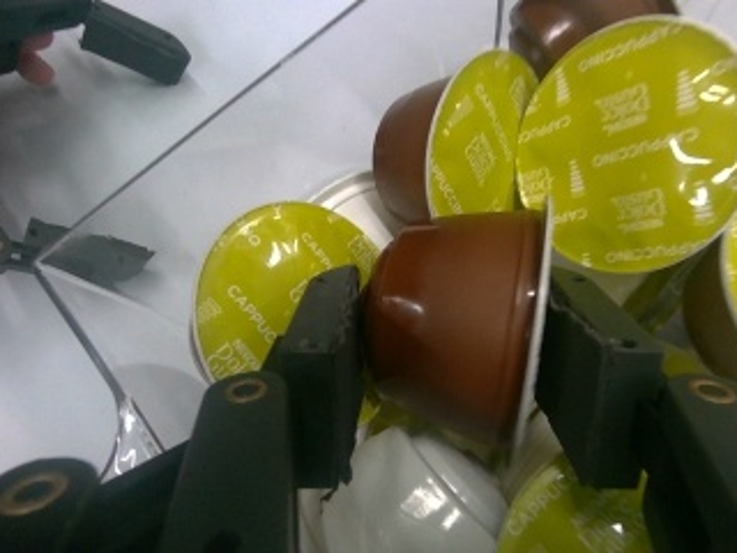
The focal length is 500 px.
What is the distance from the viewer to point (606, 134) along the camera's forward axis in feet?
0.350

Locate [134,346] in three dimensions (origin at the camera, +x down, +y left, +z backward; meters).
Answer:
(0.027, 0.089, -0.196)

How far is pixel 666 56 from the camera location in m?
0.096

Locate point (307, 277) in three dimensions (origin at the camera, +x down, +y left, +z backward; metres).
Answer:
(0.000, 0.013, -0.110)

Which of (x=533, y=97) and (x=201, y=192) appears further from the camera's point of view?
(x=201, y=192)

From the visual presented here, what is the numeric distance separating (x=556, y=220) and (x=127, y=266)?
0.161 m

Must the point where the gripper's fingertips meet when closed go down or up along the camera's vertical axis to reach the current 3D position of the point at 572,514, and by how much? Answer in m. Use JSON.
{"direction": "down", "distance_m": 0.027}

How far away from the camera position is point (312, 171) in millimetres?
211

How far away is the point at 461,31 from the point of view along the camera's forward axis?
0.737 ft

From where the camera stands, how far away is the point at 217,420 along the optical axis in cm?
6.3

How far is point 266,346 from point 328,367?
0.110 feet

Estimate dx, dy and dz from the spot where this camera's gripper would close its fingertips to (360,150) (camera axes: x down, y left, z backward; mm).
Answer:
(-61, 19, -99)

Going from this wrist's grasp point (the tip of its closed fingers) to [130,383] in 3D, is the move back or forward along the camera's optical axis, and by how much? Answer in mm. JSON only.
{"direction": "forward", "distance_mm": 80}

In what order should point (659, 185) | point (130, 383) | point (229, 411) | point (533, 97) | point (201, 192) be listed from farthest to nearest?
point (201, 192), point (130, 383), point (533, 97), point (659, 185), point (229, 411)

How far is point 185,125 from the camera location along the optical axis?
0.756 feet

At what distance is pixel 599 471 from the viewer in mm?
70

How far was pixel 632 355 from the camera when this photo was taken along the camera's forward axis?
0.066 metres

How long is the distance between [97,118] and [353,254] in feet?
0.616

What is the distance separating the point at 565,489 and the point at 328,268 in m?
0.065

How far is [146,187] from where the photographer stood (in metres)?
0.222

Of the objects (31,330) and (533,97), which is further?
(31,330)

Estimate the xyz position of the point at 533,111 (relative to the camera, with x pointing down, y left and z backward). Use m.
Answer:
(-0.040, -0.041, -0.120)

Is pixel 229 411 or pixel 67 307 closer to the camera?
pixel 229 411

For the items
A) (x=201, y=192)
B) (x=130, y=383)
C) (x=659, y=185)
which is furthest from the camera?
(x=201, y=192)

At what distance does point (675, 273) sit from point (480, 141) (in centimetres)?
5.4

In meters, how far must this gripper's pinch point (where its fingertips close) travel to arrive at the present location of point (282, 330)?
0.035

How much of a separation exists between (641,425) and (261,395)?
0.052 meters
